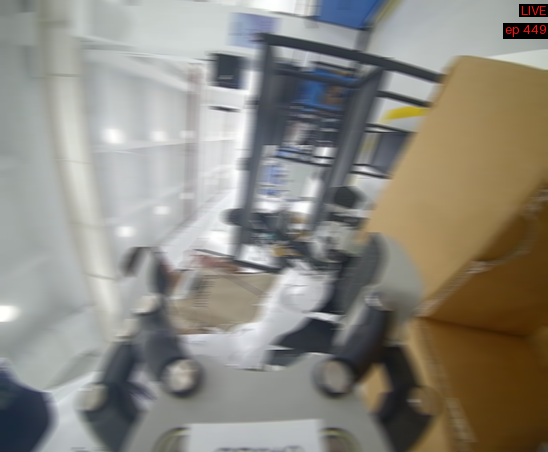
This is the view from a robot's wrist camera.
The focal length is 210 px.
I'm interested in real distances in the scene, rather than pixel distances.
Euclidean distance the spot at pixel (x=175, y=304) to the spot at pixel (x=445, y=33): 2467 millimetres
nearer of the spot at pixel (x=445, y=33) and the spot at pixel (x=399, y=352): The spot at pixel (x=399, y=352)
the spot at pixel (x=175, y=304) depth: 1038 millimetres
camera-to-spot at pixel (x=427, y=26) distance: 1478 millimetres
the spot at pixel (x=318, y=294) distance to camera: 434 millimetres
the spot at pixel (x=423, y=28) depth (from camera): 1533 millimetres
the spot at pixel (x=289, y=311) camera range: 482 millimetres
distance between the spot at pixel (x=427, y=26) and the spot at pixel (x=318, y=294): 2395 millimetres
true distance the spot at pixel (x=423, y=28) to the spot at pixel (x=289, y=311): 2490 millimetres
